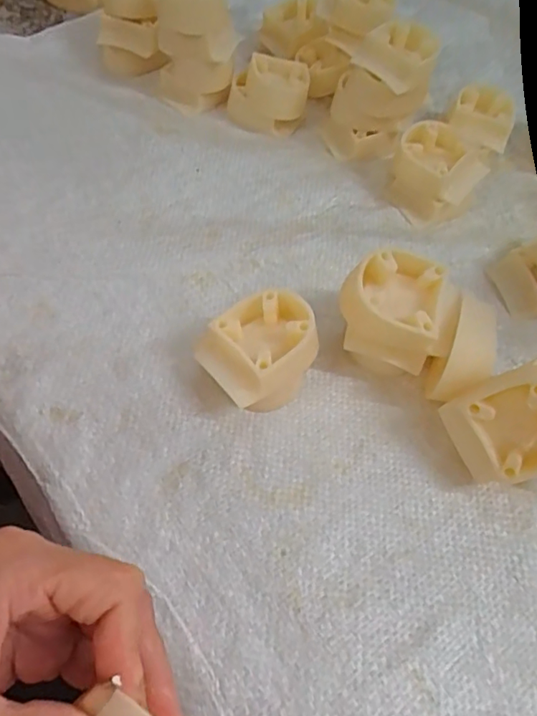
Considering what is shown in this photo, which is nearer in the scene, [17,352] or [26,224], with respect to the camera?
[17,352]

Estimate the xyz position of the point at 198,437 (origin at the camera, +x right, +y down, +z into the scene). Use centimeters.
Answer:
(-3.7, 4.2, 27.9)

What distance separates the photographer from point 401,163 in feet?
1.26

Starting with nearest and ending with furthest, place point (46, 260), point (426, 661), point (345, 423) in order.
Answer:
point (426, 661)
point (345, 423)
point (46, 260)

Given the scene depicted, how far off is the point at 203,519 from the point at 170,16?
1.306 feet

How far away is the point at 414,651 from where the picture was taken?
0.23 metres

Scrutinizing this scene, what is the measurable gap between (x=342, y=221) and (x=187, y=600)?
26.7cm

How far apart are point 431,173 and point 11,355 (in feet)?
0.97

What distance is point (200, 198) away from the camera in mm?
370

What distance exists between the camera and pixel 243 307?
0.28 metres

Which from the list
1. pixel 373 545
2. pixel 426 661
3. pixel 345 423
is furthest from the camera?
pixel 345 423

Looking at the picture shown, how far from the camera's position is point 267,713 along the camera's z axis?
21.7cm

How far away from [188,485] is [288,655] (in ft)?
0.29

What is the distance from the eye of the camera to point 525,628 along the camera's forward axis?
243 millimetres

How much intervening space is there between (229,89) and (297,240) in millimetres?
171

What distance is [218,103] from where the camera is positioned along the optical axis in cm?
44.0

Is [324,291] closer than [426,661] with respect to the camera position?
No

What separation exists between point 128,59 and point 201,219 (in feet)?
0.64

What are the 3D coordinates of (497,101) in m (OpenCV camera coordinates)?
(0.184, -0.206, 0.418)

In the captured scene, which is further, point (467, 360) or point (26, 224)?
point (26, 224)

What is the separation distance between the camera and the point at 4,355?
0.956 feet

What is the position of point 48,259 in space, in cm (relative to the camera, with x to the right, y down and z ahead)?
(-13.7, -6.1, 32.4)

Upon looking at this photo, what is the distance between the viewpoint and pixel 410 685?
22.6cm
